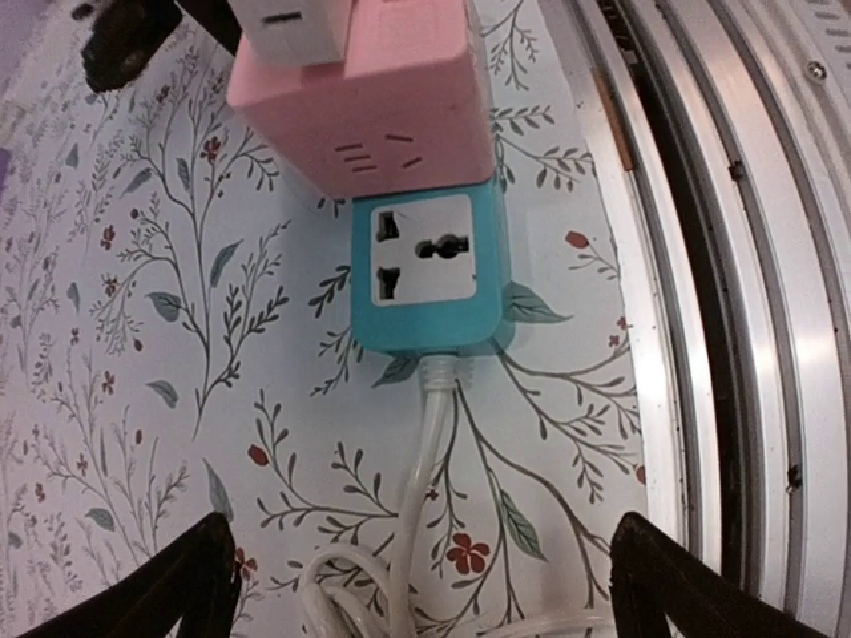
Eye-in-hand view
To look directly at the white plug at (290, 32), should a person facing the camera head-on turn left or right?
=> right
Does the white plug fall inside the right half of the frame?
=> no
